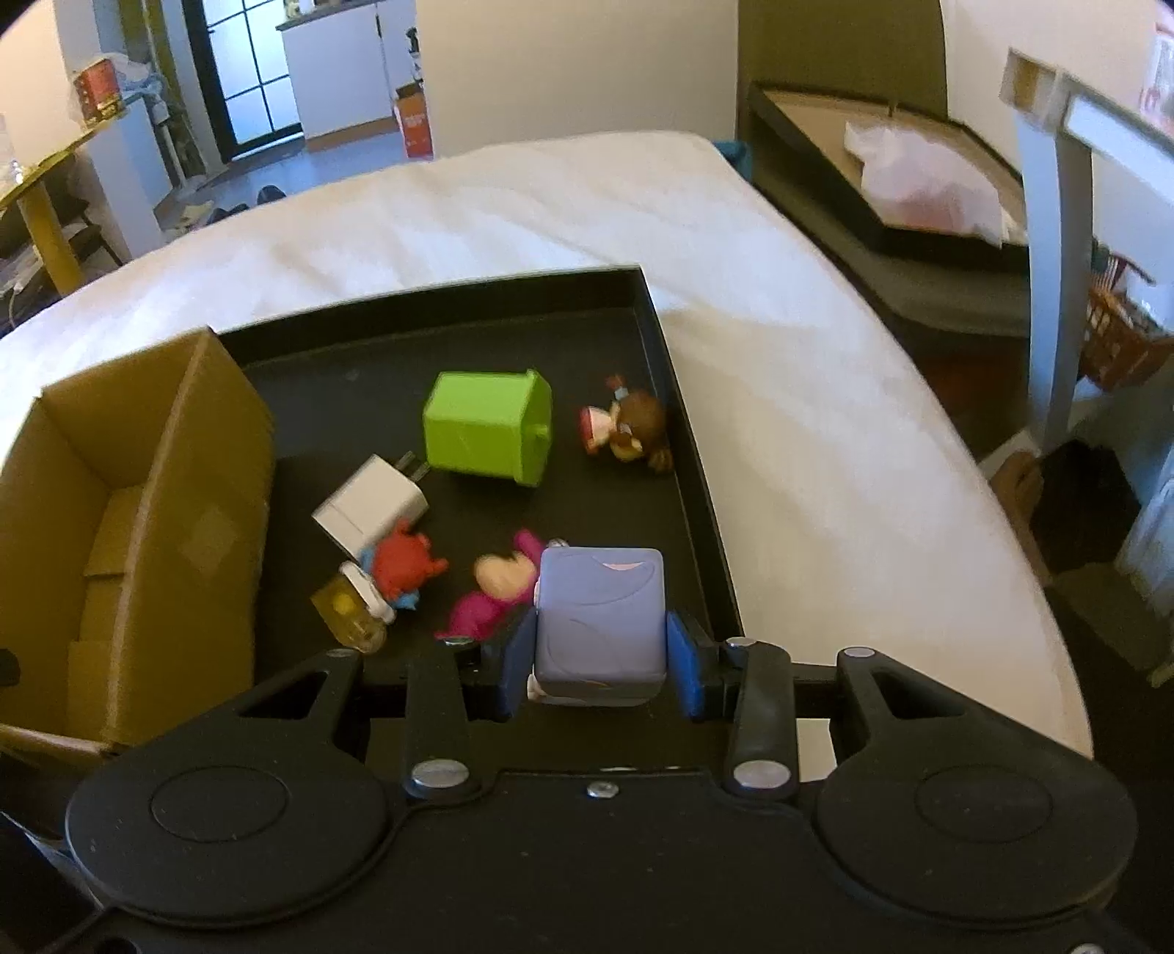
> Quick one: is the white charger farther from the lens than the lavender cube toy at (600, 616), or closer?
farther
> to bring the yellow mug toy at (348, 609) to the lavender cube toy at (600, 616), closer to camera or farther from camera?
closer
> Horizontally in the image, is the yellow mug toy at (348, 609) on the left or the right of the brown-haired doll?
left
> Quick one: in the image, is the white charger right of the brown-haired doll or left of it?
left
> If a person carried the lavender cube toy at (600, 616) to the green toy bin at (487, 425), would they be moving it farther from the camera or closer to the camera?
farther
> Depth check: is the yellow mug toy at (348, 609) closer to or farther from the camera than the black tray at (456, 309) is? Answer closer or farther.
closer
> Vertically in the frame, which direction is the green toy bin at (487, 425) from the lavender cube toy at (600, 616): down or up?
up
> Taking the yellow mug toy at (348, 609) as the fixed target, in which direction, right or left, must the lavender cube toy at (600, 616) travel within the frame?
left
